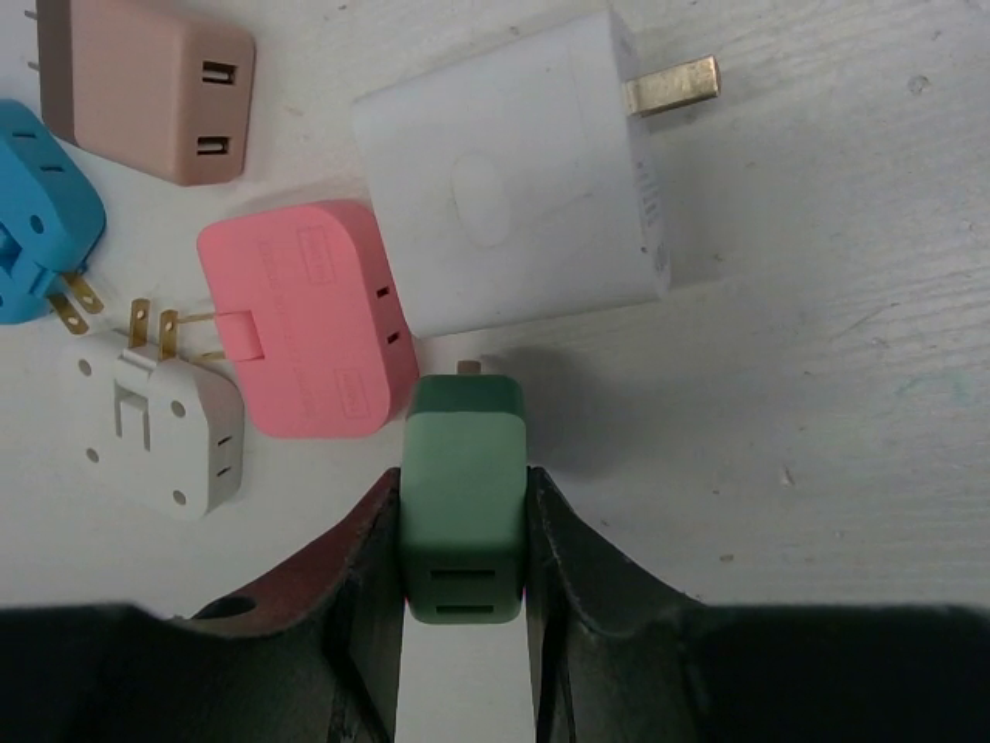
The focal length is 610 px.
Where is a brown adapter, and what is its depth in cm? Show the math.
Pixel: (146, 78)
Endpoints: (40, 92), (251, 92)
Size in the image = 251 − 40 = 211 px
True size ≈ 5.1 cm
Distance = focal length × true size / size in the image = 610 × 5.1 / 211 = 14.7 cm
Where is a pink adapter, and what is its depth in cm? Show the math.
Pixel: (311, 324)
Endpoints: (280, 209), (343, 437)
Size in the image = √((343 − 280)² + (437 − 209)²) = 237 px
True size ≈ 6.4 cm
Distance = focal length × true size / size in the image = 610 × 6.4 / 237 = 16.5 cm
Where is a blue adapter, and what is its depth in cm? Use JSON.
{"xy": [53, 217], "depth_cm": 18.2}
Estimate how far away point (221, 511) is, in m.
0.226
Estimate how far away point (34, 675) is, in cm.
3.1
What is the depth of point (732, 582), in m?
0.164
